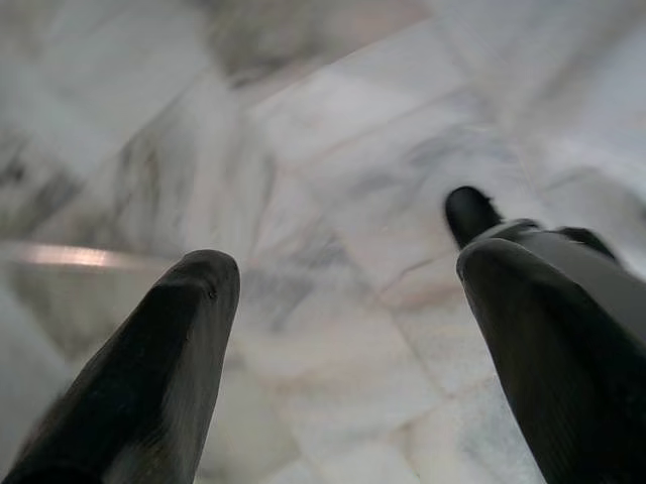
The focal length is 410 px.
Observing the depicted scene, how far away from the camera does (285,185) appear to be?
0.655 m

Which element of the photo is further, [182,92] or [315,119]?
[182,92]

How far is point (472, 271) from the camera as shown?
3.92 inches

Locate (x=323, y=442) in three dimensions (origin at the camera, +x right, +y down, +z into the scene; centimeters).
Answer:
(-0.6, 33.5, 68.6)

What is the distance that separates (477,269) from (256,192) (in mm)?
597

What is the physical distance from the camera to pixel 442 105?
23.23 inches

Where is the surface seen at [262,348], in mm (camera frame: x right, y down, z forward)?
(-108, 180, 695)

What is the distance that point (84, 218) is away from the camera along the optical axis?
815 millimetres

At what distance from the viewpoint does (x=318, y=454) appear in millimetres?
691

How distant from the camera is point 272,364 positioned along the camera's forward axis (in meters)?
0.694

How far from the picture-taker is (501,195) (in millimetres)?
585

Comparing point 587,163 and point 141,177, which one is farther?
point 141,177

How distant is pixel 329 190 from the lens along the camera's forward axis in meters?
0.639

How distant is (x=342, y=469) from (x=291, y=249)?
37.8 cm

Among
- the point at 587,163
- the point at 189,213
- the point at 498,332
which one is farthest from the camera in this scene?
the point at 189,213

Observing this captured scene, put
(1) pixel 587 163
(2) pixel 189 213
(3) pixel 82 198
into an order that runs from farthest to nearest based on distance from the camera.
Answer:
1. (3) pixel 82 198
2. (2) pixel 189 213
3. (1) pixel 587 163

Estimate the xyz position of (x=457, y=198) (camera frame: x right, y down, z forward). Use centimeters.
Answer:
(18.9, -6.4, 59.0)

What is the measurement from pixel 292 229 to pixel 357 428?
0.341 meters

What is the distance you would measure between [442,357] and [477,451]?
157 millimetres

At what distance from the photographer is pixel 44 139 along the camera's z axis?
2.752 ft

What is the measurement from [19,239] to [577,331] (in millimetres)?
1062

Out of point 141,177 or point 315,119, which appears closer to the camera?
point 315,119
